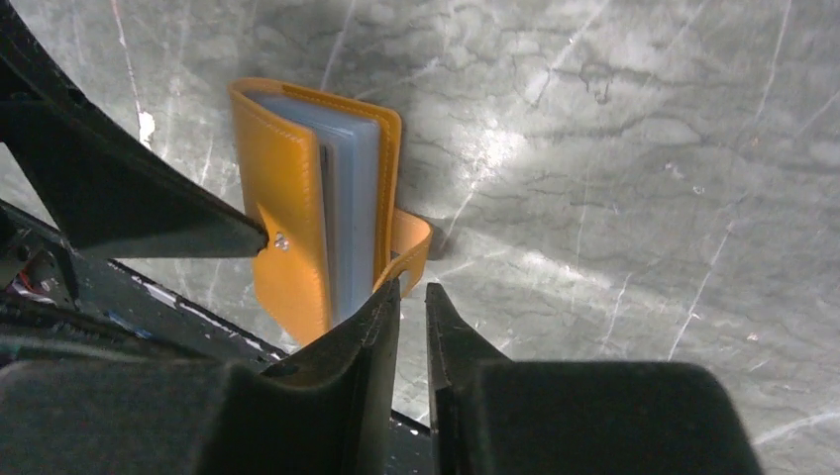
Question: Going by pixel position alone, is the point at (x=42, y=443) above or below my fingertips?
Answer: Below

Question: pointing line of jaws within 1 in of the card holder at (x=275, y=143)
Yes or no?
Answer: No

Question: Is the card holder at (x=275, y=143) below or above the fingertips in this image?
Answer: Above

